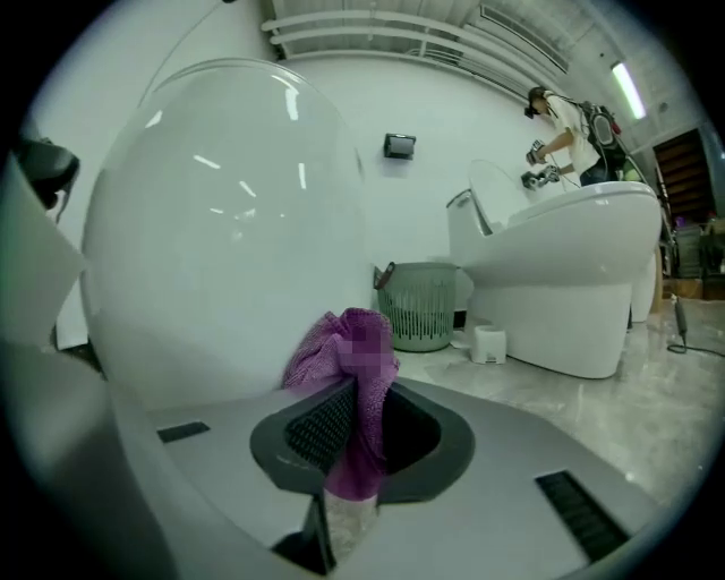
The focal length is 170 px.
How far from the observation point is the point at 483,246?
503 mm

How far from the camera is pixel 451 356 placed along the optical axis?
52.0cm

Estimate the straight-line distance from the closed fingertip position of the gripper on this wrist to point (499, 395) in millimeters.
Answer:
383

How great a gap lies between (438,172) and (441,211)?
10.75 inches

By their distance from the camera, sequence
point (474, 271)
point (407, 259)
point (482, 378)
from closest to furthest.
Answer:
point (482, 378)
point (474, 271)
point (407, 259)

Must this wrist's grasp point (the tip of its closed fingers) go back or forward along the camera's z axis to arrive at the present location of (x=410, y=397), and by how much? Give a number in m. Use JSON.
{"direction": "back", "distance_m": 0.031}

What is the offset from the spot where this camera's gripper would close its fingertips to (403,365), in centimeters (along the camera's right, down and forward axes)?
(13.1, 18.7, 39.4)

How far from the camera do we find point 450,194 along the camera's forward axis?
89.5 centimetres

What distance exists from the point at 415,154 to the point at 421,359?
1.140m

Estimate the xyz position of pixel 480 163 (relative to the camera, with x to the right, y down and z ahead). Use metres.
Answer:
(0.539, -0.575, 0.595)

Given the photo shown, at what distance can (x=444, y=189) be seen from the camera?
0.894 meters

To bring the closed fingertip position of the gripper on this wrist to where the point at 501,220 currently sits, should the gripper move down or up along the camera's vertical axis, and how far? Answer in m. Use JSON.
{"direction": "up", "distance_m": 0.299}

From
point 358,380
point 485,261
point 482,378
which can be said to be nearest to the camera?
point 358,380

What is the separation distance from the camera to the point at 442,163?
89.7 centimetres

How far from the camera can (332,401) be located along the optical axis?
7.8 centimetres

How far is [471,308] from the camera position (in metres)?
0.669

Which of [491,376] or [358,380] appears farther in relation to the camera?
[491,376]

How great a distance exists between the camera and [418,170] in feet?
2.916

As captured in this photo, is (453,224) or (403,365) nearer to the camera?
(403,365)

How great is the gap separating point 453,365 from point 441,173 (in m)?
1.061

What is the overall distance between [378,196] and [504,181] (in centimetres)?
63.7

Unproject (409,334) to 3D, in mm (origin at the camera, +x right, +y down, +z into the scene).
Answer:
(159, 162, 576)

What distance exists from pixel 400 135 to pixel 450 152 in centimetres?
39.5

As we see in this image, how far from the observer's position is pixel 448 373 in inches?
16.29

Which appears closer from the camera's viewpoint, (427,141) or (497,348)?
(497,348)

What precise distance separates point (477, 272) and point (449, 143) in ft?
3.343

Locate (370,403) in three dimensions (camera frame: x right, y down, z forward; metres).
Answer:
(0.004, 0.065, 0.086)
